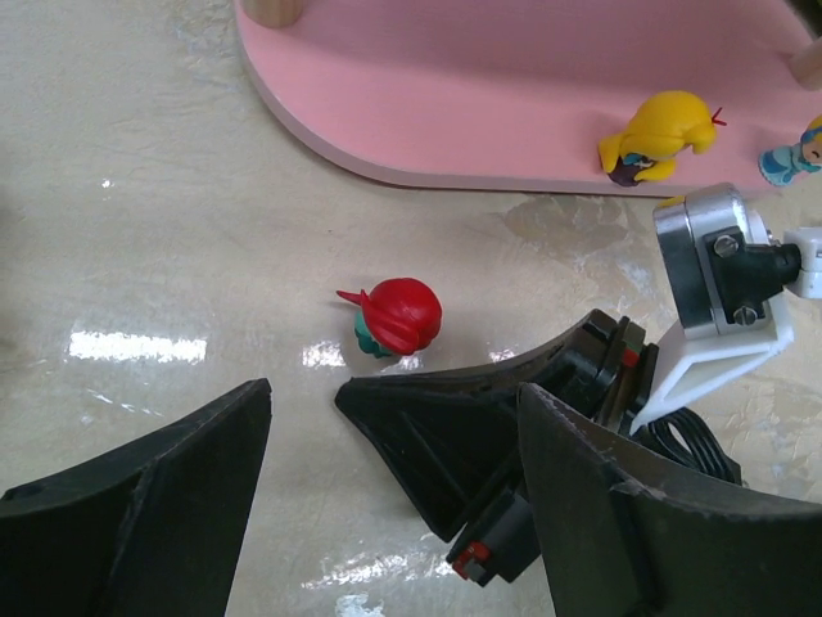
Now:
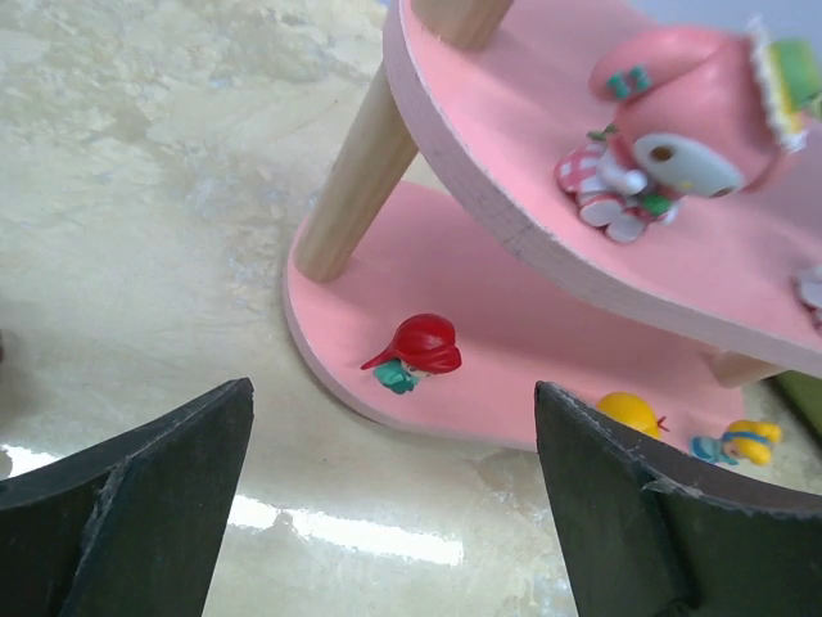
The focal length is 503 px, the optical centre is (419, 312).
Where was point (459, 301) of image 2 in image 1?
[454, 27]
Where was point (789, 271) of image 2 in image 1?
out of view
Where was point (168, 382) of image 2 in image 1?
[143, 174]
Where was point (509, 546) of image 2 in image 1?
[549, 295]
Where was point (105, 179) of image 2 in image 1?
out of view
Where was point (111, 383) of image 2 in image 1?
[82, 183]
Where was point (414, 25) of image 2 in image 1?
out of view
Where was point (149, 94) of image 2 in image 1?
out of view
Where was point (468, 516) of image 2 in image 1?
[499, 269]
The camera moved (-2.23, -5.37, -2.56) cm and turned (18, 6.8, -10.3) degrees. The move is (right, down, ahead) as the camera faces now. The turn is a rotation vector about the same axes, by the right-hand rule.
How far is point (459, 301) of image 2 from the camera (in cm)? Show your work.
Same point in image 1: (454, 27)
Lens distortion: small
Corrected for the turn = (454, 27) rotated by (-18, -6.8, 10.3) degrees = (425, 214)
Parallax in y = 214 - 301 = -87 px
Pixels from centre = 214 - 312 = -98 px
Depth = (focal length × move down - pixels from centre × move ahead) / parallax = (503 × (-5.37) - (-98) × (-2.56)) / (-87) = (-2701.11 - 250.88) / (-87) = -2951.99 / (-87) = 33.9 cm
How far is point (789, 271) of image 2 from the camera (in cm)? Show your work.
Same point in image 1: out of view, so can't triangulate
Estimated depth ≈ 19.4 cm
